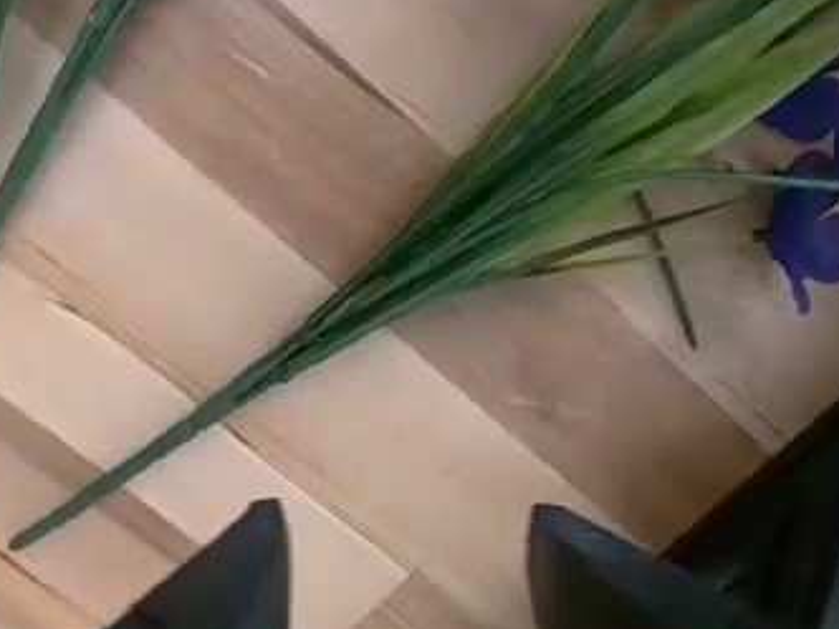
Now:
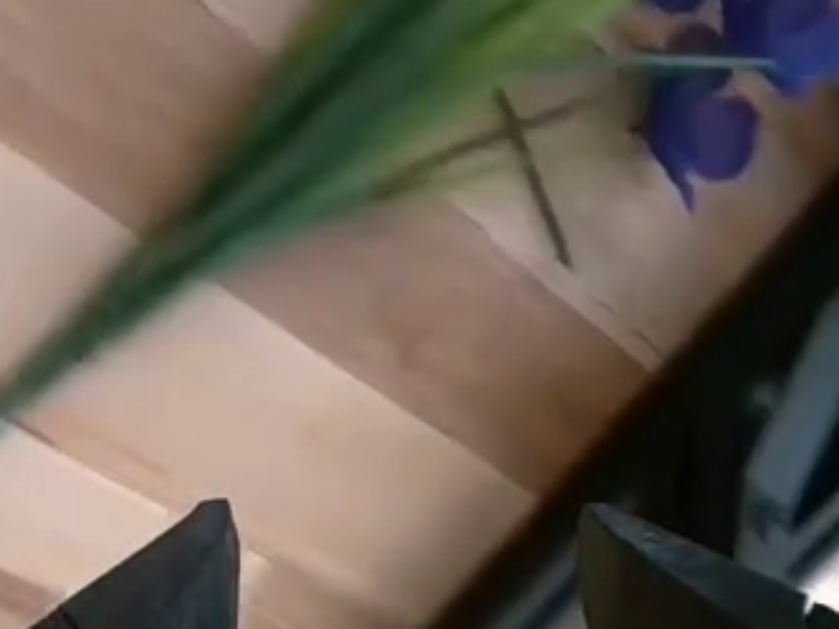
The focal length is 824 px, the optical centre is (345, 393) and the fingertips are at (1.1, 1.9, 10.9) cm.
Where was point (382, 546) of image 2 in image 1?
[508, 576]
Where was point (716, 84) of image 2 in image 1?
[831, 202]
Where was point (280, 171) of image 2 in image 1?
[450, 247]
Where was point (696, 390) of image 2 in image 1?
[809, 468]
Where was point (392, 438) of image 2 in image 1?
[524, 479]
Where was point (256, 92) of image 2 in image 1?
[438, 186]
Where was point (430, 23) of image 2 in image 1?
[579, 141]
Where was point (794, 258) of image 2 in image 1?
out of view
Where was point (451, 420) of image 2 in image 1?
[577, 470]
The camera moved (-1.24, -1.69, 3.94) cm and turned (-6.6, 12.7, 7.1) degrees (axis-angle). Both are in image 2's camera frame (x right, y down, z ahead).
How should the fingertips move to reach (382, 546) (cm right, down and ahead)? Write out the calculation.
In image 1: (508, 576)
Lens distortion: small
With the camera's turn undone = (508, 576) rotated by (6.6, -12.7, -7.1) degrees = (337, 466)
Parallax in y = 466 - 546 = -80 px
Pixels from centre = 466 - 393 = 73 px
Depth = (focal length × move down - pixels from centre × move ahead) / parallax = (824 × (-1.69) - 73 × 3.94) / (-80) = (-1392.56 - 287.62) / (-80) = -1680.18 / (-80) = 21.0 cm
Right of the camera = (x - centre x) × depth / focal length = (382 - 345) × 21.0 / 824 = 0.9 cm
Down from the camera = (y - centre y) × depth / focal length = (546 - 393) × 21.0 / 824 = 3.9 cm
Offset = (right, down, depth) - fingertips = (0.9, 3.9, 21.0) - (1.1, 1.9, 10.9) = (-0.2, 2.0, 10.1) cm
Between the fingers? no
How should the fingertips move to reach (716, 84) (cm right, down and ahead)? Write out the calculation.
In image 1: (831, 202)
Lens distortion: small
With the camera's turn undone = (831, 202) rotated by (6.6, -12.7, -7.1) degrees = (592, 77)
Parallax in x = 592 - 716 = -124 px
Pixels from centre = 592 - 345 = 247 px
Depth = (focal length × move right - pixels from centre × move ahead) / parallax = (824 × (-1.24) - 247 × 3.94) / (-124) = (-1021.76 - 973.18) / (-124) = -1994.94 / (-124) = 16.1 cm
Right of the camera = (x - centre x) × depth / focal length = (716 - 345) × 16.1 / 824 = 7.2 cm
Down from the camera = (y - centre y) × depth / focal length = (84 - 393) × 16.1 / 824 = -6.0 cm
Offset = (right, down, depth) - fingertips = (7.2, -6.0, 16.1) - (1.1, 1.9, 10.9) = (6.1, -7.9, 5.2) cm
Between the fingers? no
